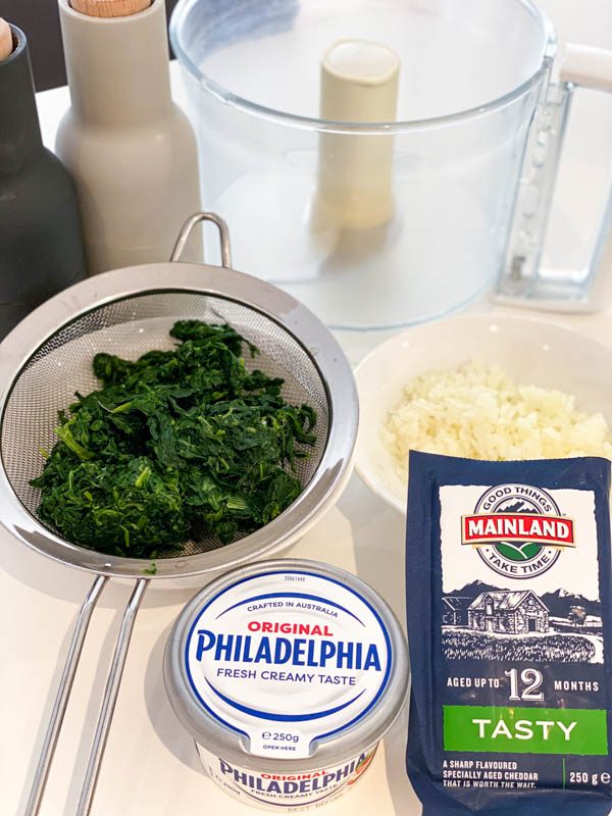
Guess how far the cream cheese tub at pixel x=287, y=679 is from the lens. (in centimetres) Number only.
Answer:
64.2
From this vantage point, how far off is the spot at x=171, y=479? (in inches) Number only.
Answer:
28.4
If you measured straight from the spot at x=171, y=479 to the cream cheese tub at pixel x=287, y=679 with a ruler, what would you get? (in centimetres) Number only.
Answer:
13.2
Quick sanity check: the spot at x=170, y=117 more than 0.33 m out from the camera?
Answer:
Yes.
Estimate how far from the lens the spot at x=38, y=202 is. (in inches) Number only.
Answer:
30.0
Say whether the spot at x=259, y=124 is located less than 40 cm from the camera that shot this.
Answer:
No.
